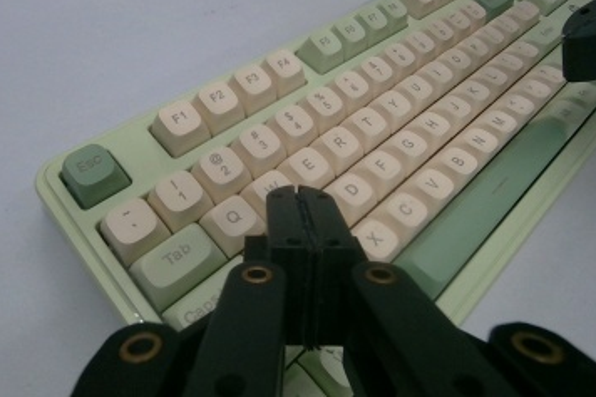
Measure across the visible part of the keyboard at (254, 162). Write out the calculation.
True size ≈ 23.5 cm
Edge pixels: (42, 168), (586, 155)
Size in the image = √((586 - 42)² + (168 - 155)²) = 544 px
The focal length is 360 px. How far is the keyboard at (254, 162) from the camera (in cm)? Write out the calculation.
Depth = focal length · true size / size in the image = 360 · 23.5 / 544 = 15.6 cm
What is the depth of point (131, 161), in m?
0.138
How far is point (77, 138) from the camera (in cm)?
18.0
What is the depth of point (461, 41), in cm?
20.4
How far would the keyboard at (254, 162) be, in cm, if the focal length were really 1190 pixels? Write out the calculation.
Depth = focal length · true size / size in the image = 1190 · 23.5 / 544 = 51.4 cm
